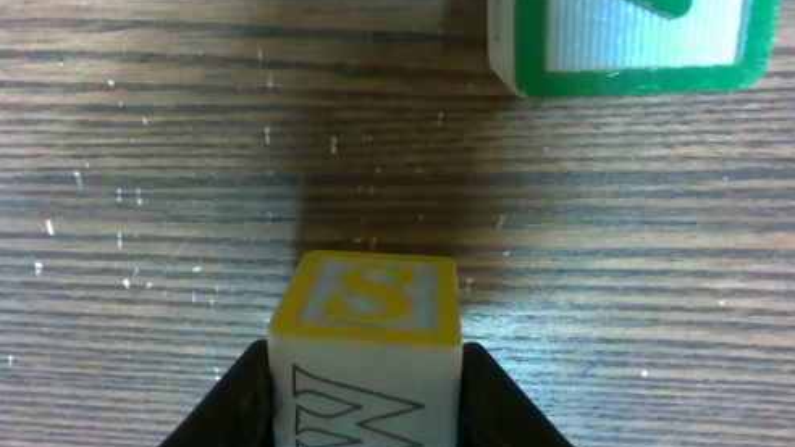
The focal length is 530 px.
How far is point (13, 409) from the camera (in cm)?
12.7
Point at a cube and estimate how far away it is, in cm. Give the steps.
Position in the image: (365, 326)
Edges: (270, 360), (461, 360)
Apparent span = 461 − 270 = 191 px
True span ≈ 2.9 cm
Distance from the camera = focal length × true span / apparent span = 530 × 2.9 / 191 = 8.0 cm
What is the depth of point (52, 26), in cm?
9.8
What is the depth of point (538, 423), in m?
0.06
